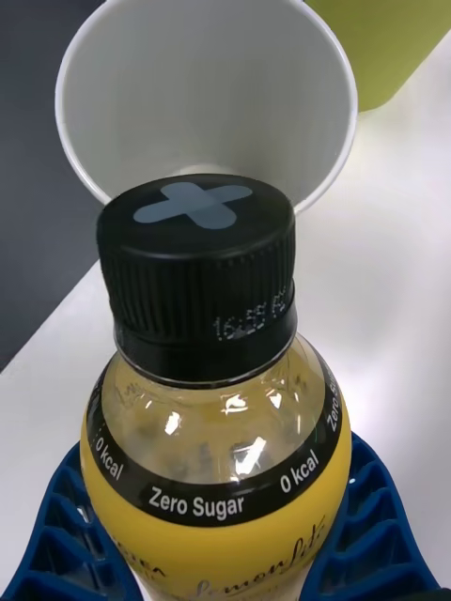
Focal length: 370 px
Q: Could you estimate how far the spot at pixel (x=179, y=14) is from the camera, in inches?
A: Around 11.4 in.
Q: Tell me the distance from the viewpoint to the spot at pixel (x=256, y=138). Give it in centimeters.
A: Maybe 41.5 cm.
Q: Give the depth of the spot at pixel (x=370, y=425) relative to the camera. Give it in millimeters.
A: 438 mm from the camera.
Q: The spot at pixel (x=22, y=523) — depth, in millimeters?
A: It's about 403 mm away.
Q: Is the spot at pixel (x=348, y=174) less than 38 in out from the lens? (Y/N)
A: Y.
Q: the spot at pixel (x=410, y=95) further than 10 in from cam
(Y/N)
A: Y.
